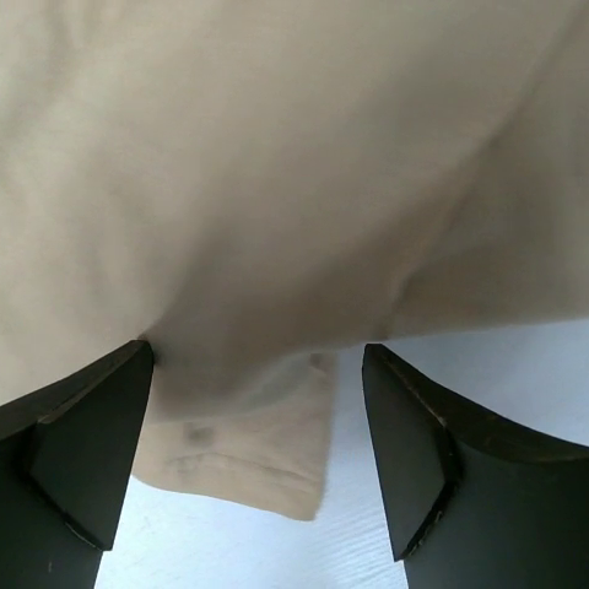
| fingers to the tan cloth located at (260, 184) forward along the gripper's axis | 2.4 centimeters |
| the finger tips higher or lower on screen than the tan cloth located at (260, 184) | lower |
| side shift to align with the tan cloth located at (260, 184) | right 0.2 centimeters |
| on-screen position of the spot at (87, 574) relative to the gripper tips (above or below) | below |
